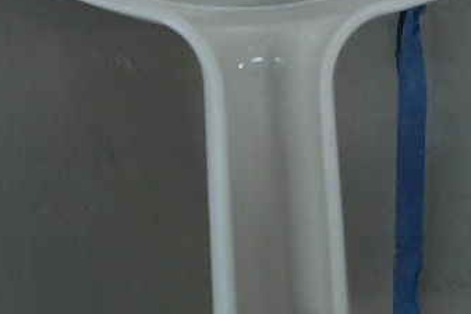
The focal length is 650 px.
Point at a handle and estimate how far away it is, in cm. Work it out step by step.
Position in the image: (276, 226)
Edges: (212, 258), (343, 255)
Size in pixels = sqrt((343 - 212)^2 + (258 - 255)^2) = 131 px
Actual size: about 3.0 cm
Distance from the camera = focal length * actual size / size in pixels = 650 * 3.0 / 131 = 14.9 cm
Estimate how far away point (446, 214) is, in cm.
22.9
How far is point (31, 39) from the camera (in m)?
0.22
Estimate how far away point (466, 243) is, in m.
0.23
